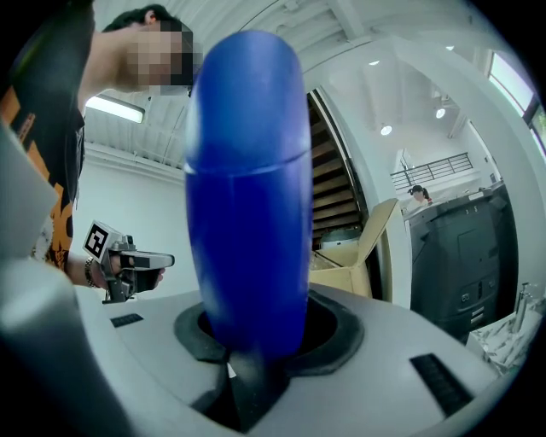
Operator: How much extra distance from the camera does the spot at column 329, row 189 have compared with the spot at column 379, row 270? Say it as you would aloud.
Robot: Fifty-nine centimetres
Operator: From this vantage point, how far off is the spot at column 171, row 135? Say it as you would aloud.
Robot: One hundred forty-six centimetres
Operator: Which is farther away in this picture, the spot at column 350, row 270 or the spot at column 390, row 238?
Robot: The spot at column 390, row 238
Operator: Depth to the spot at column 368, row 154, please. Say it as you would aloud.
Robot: Sixty-one centimetres
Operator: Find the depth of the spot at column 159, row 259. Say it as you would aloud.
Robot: Nineteen centimetres
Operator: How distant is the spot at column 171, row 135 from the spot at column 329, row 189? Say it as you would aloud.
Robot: Two hundred fifty-eight centimetres
